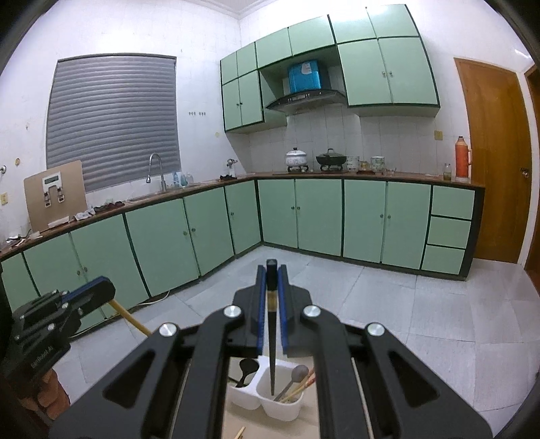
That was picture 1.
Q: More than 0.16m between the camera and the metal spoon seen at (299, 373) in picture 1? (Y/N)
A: Y
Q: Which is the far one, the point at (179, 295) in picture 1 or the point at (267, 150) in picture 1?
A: the point at (267, 150) in picture 1
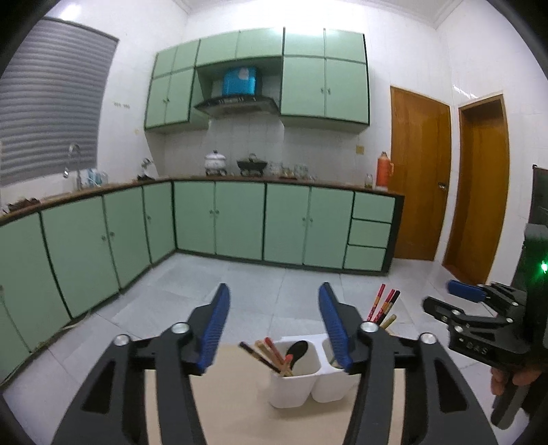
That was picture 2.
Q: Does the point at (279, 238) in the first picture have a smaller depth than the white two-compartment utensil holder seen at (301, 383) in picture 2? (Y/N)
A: N
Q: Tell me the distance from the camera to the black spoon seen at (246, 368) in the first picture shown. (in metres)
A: 0.29m
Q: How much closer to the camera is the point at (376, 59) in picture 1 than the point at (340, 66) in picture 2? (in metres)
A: 0.25m
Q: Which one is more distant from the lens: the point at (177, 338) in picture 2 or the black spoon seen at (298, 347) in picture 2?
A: the black spoon seen at (298, 347) in picture 2
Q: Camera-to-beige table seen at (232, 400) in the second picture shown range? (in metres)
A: 0.28m
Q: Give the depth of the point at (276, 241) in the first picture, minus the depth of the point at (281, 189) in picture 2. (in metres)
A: 0.54m
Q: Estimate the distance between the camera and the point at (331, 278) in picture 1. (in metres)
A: 1.60m
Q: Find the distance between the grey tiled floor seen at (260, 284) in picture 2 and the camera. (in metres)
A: 1.64m
